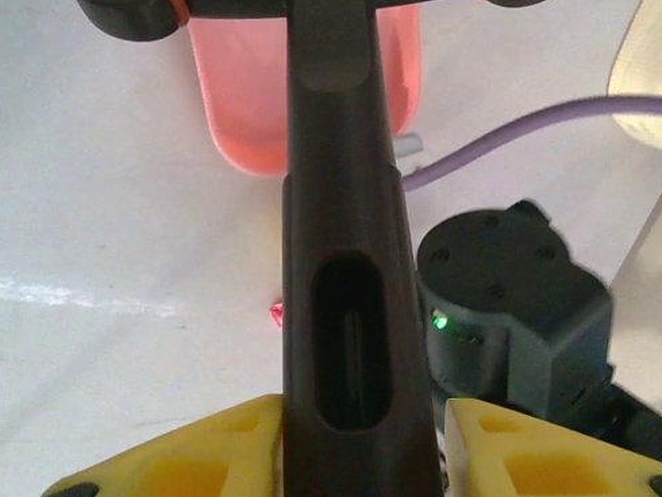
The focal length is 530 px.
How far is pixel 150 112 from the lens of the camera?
0.30 metres

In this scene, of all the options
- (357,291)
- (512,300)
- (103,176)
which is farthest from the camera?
(103,176)

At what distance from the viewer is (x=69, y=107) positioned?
0.28 m

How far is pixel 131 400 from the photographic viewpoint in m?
0.37

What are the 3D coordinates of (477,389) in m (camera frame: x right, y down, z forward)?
(0.058, 0.055, 0.208)

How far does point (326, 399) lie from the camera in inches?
3.34

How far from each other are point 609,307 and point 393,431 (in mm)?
131

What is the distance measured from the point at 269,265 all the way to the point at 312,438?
1.013 ft

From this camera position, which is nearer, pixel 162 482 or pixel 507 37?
pixel 162 482

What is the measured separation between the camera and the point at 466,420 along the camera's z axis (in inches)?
3.18

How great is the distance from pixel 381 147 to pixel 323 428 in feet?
0.16

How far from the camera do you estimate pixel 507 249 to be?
19.8 centimetres

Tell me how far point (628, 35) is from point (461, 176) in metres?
0.24

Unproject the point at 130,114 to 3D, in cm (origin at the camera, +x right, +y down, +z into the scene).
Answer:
(-10.9, -7.3, 29.2)

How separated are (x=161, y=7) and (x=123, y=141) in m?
0.20

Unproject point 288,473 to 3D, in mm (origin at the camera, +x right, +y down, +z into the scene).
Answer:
(-6, 34, 82)

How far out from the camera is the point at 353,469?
7.9 cm

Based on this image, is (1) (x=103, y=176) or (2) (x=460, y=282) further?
(1) (x=103, y=176)

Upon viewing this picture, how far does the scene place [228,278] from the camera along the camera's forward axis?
37.3 centimetres

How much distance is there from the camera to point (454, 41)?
39.2cm

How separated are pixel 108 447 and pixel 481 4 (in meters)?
0.42

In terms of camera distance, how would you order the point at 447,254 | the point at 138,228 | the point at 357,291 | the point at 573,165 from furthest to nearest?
the point at 573,165
the point at 138,228
the point at 447,254
the point at 357,291

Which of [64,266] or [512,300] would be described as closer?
[512,300]
